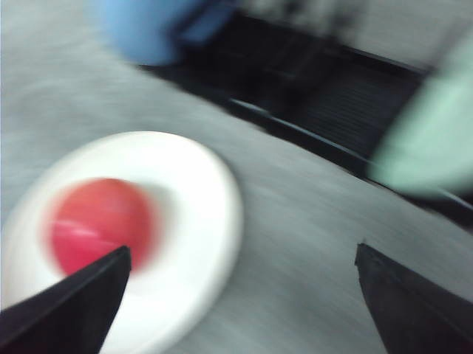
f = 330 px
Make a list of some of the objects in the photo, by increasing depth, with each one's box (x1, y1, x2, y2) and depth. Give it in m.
red ball: [50, 178, 159, 275]; 0.237 m
white plate: [1, 132, 242, 353]; 0.290 m
blue cup: [92, 0, 239, 66]; 0.301 m
black dish rack: [145, 12, 473, 227]; 0.313 m

